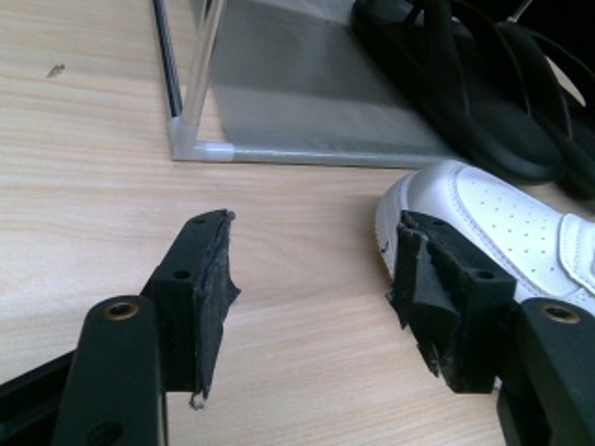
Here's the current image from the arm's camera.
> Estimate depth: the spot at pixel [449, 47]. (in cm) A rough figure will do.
approx. 34 cm
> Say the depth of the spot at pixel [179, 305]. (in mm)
approx. 72 mm
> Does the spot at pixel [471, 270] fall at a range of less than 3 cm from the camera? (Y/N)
N
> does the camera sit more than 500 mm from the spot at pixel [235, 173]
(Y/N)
N
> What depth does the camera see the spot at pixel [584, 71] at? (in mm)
approx. 412 mm
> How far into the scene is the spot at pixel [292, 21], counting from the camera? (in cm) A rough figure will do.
approx. 37 cm
